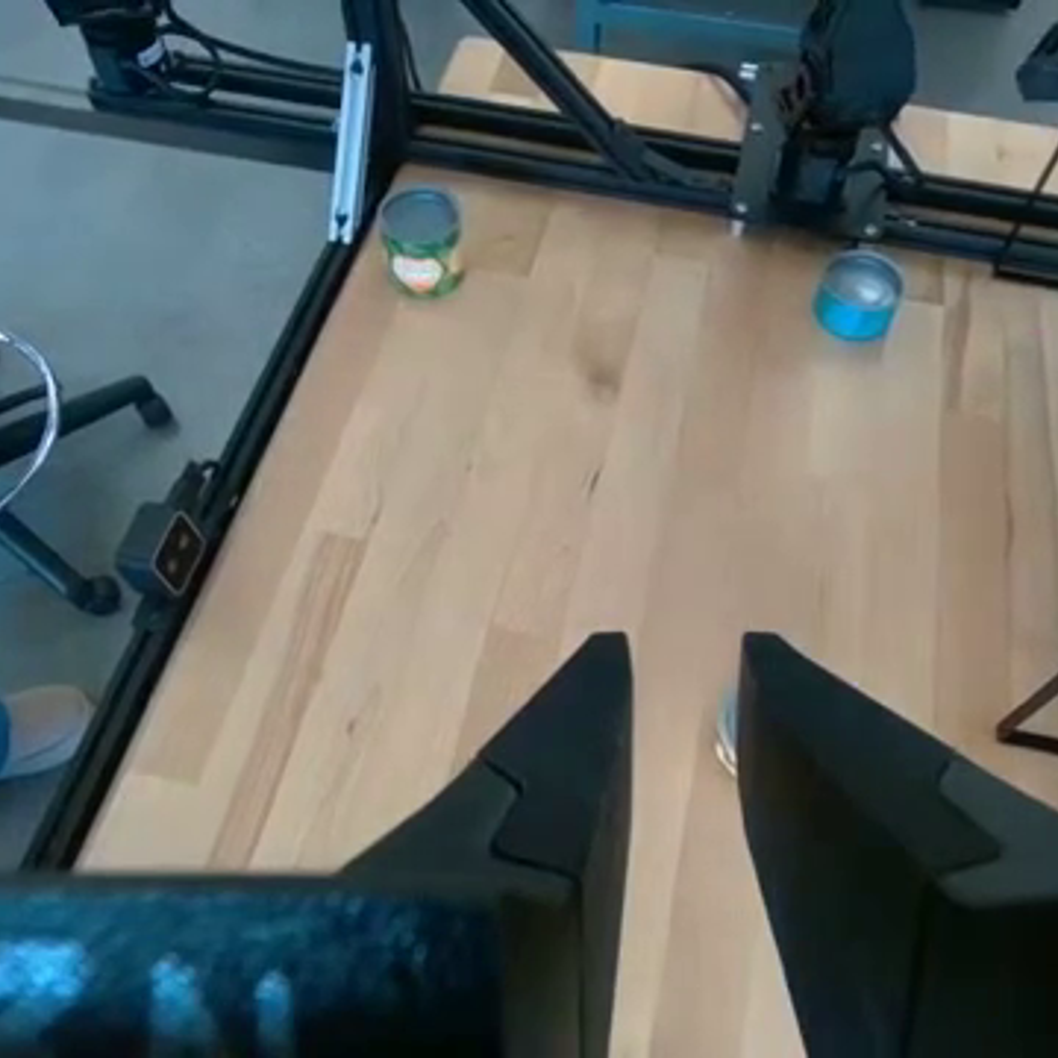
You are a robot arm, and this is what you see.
Width across the green-labelled can at pixel [421, 207], please. No need to be exact.
About 6 centimeters.

Please tell me how long the green-labelled can at pixel [421, 207] is. No need to be exact.
About 8 centimeters.

